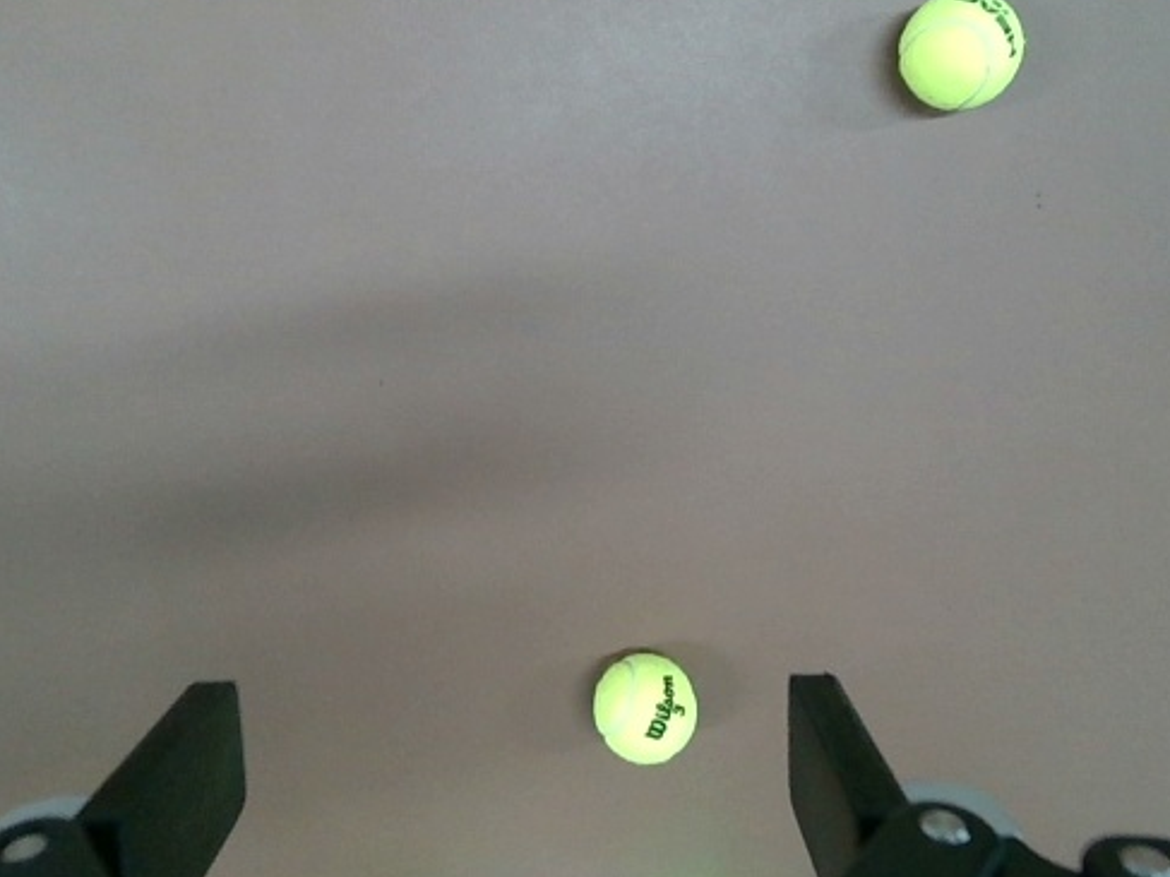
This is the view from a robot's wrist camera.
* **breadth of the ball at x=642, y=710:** 0.069 m
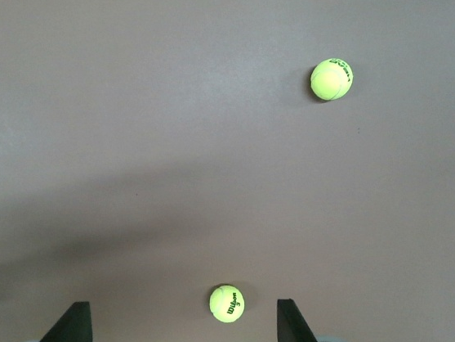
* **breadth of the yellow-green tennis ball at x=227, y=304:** 0.069 m
